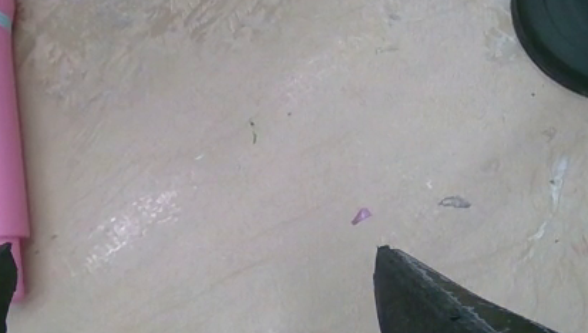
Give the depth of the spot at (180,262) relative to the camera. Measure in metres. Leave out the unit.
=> 0.334
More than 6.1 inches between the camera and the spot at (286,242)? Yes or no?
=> Yes
